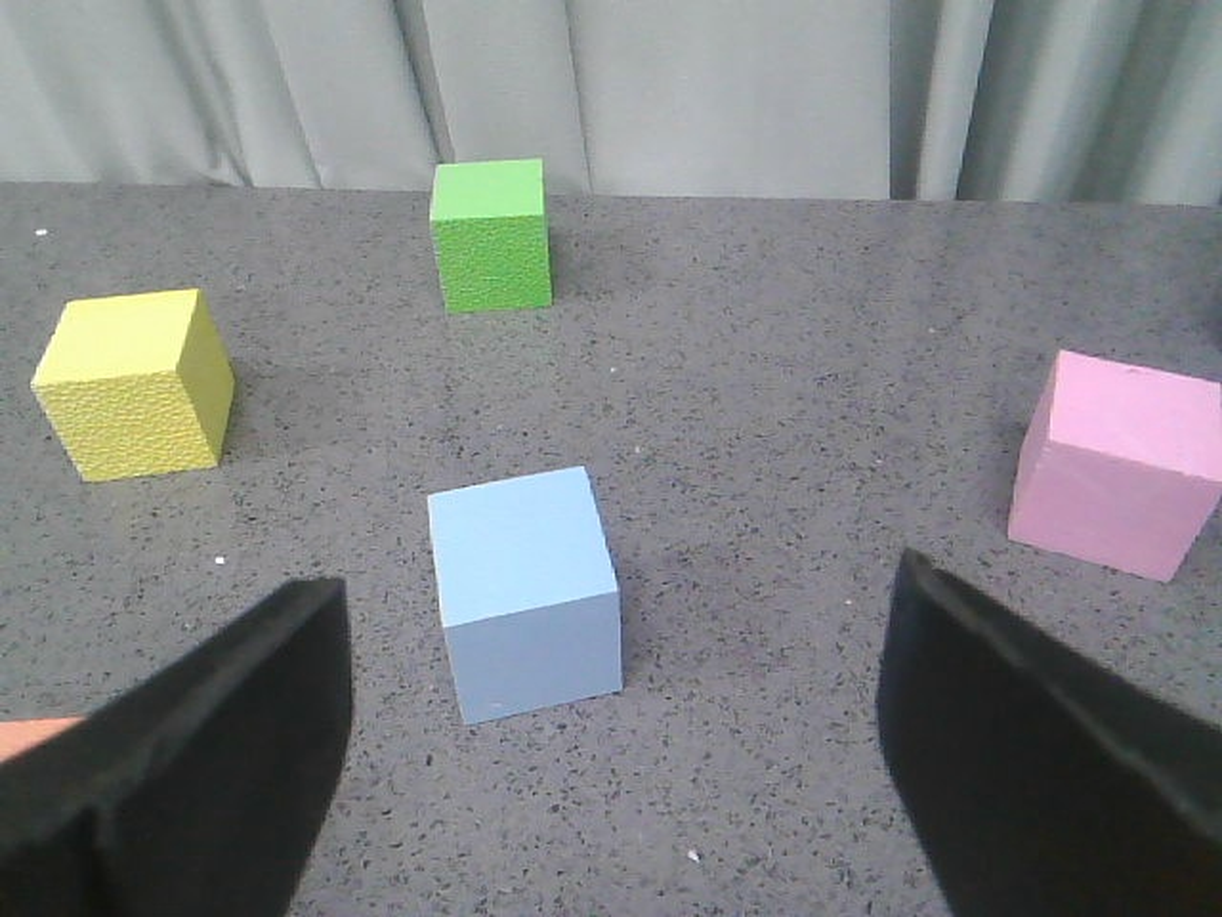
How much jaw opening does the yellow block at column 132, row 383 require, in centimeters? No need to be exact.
That'd be about 9 centimeters.
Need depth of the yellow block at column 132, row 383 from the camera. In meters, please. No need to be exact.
Approximately 0.41 meters.
